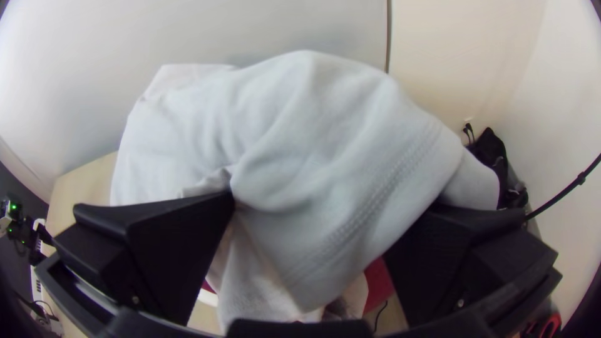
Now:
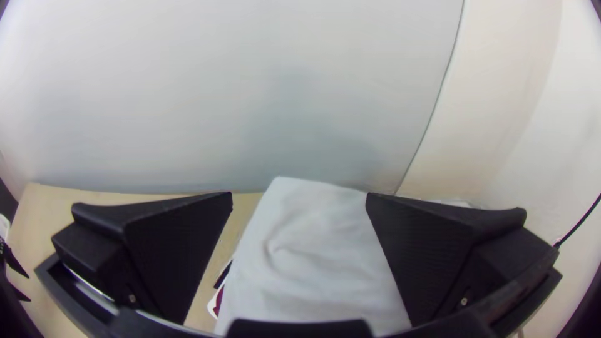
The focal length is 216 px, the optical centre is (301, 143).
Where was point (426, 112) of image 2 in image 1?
[381, 8]
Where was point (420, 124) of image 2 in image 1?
[379, 23]
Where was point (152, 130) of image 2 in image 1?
[127, 88]
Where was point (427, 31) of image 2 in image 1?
out of view
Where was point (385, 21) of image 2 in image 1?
out of view
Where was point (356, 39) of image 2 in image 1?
out of view
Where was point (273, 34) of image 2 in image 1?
out of view
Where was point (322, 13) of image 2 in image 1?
out of view
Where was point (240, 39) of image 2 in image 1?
out of view
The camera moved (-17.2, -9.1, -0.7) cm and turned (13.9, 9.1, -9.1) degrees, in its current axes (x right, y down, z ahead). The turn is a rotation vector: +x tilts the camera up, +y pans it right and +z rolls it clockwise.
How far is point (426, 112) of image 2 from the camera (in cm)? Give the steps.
Same point in image 1: (381, 8)
Lens distortion: too large to triangulate
Depth ≈ 48.0 cm
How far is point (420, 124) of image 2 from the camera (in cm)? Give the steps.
Same point in image 1: (379, 23)
Lens distortion: too large to triangulate
Depth ≈ 50.3 cm
